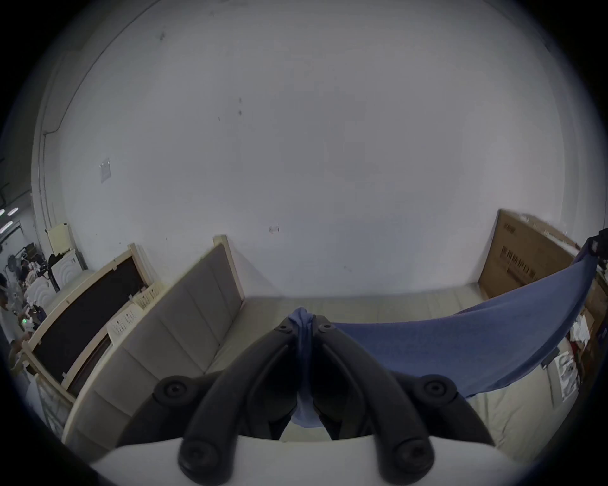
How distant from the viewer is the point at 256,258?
878 mm

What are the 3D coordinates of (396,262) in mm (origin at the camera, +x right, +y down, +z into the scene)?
(448, 92, 800)

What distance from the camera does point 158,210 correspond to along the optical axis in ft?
2.71

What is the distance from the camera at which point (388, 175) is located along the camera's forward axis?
0.64 m

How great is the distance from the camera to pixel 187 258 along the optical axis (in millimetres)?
940

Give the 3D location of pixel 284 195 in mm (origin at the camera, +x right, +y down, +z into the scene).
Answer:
(-84, -202, 730)

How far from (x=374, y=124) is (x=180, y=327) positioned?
100.5 cm

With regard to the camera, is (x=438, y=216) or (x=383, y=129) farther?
(x=438, y=216)

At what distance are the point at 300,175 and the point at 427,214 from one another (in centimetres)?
58.4

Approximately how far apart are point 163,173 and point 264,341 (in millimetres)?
1078

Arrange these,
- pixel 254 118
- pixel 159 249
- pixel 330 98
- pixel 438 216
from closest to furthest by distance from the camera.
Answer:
pixel 330 98, pixel 254 118, pixel 438 216, pixel 159 249

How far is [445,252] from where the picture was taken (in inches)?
29.18

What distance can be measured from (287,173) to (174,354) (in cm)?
77.9

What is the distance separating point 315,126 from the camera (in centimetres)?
59.4

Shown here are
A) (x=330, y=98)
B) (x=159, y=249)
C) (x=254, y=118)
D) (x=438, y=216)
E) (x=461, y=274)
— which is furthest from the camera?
(x=159, y=249)

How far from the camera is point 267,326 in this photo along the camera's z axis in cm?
76.2

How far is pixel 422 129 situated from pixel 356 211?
460mm

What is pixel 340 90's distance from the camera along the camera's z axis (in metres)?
0.51

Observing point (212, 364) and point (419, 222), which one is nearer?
point (212, 364)

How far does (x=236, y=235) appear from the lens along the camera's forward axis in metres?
0.84

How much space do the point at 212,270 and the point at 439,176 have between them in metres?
1.05

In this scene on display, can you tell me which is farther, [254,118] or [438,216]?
[438,216]

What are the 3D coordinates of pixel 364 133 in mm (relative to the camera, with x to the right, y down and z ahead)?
(231, -422, 579)
